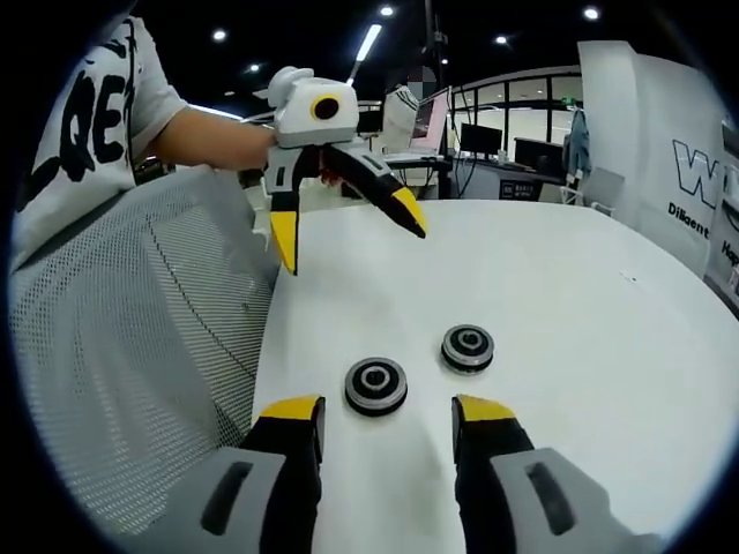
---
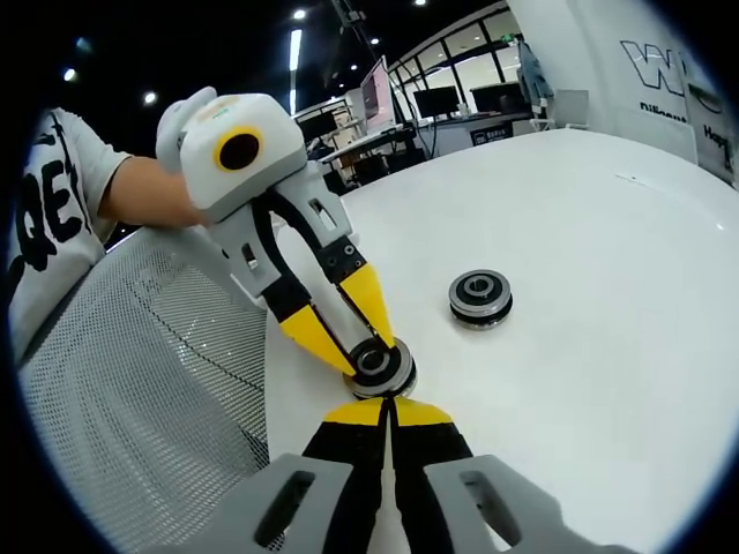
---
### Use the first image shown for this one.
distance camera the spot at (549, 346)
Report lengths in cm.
18.5

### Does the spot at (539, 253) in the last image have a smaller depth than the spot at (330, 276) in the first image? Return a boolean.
true

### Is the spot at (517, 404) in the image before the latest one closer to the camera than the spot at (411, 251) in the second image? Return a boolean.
true

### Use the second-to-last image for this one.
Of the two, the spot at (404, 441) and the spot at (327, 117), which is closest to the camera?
spot at (404, 441)

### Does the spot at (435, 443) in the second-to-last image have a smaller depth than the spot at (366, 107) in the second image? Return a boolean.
true

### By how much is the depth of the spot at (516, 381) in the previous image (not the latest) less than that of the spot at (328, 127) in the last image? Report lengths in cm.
263.4

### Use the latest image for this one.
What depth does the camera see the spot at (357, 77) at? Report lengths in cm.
365.0

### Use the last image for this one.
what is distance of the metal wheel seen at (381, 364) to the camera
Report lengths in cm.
12.9

